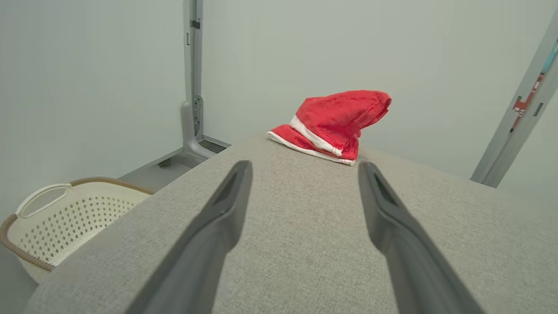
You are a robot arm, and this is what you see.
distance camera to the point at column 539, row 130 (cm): 61.7
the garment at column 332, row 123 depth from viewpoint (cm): 43.9
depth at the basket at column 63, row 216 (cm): 63.6
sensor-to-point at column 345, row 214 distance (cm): 32.6
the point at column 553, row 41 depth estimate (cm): 54.5
